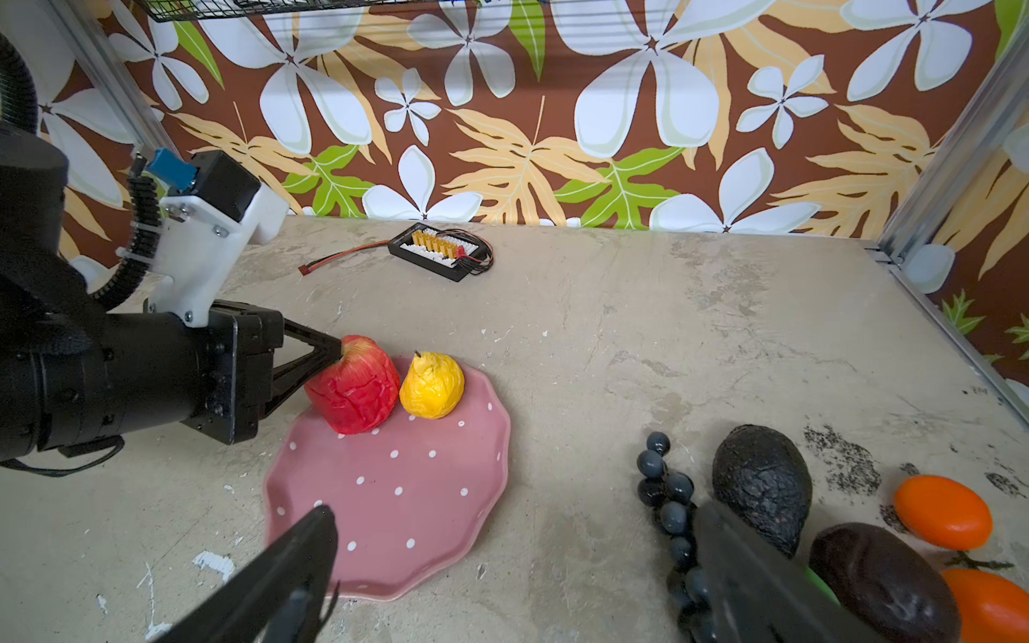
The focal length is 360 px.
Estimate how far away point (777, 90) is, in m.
0.447
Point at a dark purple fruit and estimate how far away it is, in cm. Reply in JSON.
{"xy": [885, 580], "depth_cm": 19.4}
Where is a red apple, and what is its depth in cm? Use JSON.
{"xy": [357, 389], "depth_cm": 28.6}
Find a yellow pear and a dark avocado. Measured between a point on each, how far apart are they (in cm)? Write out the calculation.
Yellow pear: at (432, 384), depth ~ 30.5 cm
Dark avocado: at (762, 483), depth ~ 23.7 cm
Offset across the image ~ 23.7 cm
Depth offset = 30.5 - 23.7 = 6.8 cm
Total distance = sqrt(offset across the image**2 + depth offset**2) = sqrt(23.7**2 + 6.8**2) = 24.7 cm
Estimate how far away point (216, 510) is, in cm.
29.5
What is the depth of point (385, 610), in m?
0.241
